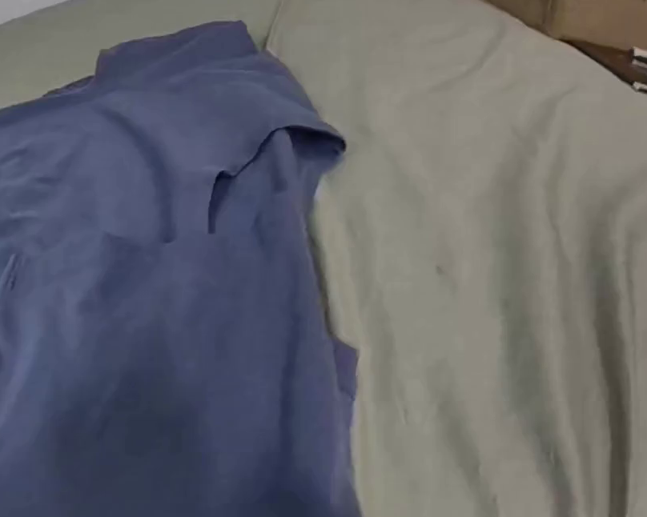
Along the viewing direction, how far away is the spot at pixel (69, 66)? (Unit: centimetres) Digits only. 48.4
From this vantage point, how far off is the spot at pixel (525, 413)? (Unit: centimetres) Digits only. 18.1
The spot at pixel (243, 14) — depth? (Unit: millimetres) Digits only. 560
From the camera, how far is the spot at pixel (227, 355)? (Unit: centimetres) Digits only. 18.4
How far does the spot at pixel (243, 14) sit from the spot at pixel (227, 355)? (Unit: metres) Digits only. 0.532
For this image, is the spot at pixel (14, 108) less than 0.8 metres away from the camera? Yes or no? yes
